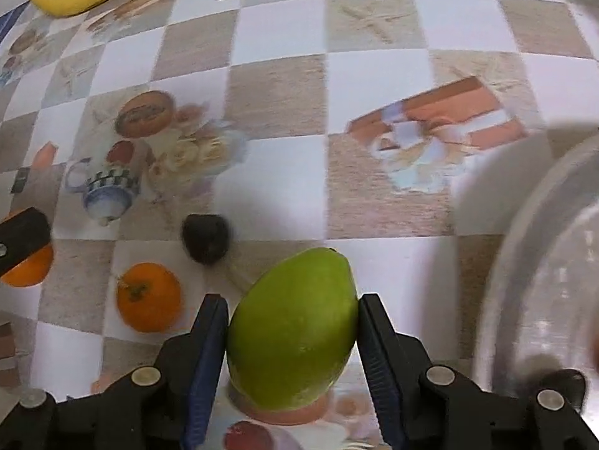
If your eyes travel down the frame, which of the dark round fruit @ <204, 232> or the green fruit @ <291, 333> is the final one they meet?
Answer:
the green fruit
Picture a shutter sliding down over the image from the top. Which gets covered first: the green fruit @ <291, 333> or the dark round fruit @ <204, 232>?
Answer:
the dark round fruit
